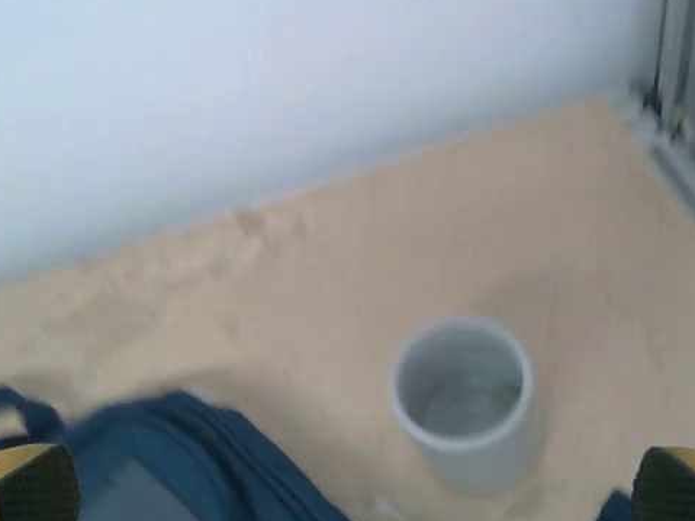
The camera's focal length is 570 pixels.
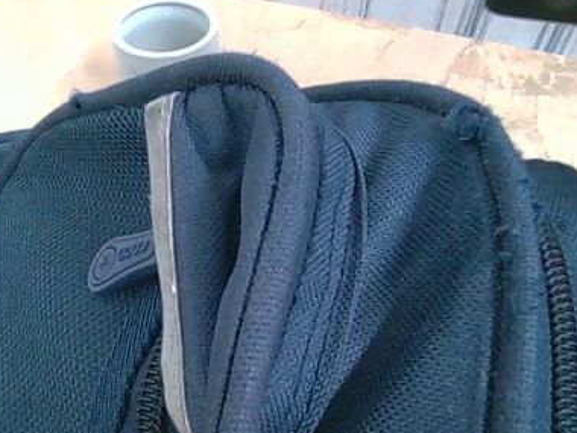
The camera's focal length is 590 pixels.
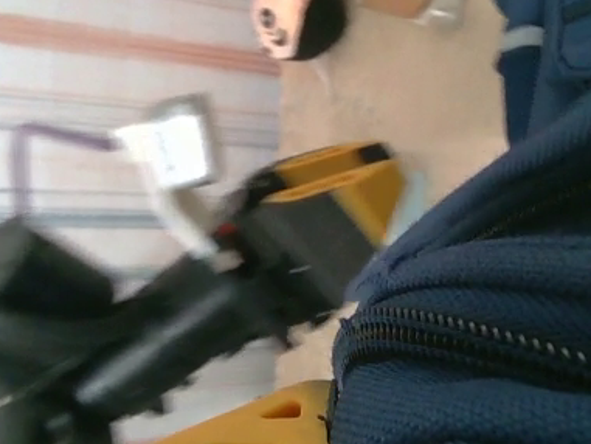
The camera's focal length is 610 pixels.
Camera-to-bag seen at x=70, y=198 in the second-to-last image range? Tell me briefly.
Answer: Approximately 13.4 centimetres.
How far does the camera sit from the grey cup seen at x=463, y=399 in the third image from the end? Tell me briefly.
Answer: It's about 33.8 centimetres away.
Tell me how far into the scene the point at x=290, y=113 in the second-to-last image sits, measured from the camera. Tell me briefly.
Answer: Around 9.2 centimetres.
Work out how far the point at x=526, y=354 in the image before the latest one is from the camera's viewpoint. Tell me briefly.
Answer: Its depth is about 8.9 centimetres.
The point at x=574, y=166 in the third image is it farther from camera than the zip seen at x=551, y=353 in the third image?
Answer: Yes.
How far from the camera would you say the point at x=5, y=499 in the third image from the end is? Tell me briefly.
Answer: Roughly 7.7 centimetres.
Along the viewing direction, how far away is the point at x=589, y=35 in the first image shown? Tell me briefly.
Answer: Maybe 51.6 centimetres.
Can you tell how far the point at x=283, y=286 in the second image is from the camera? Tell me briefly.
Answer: Looks like 7.9 centimetres.
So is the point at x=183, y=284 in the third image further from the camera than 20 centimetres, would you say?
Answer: Yes.
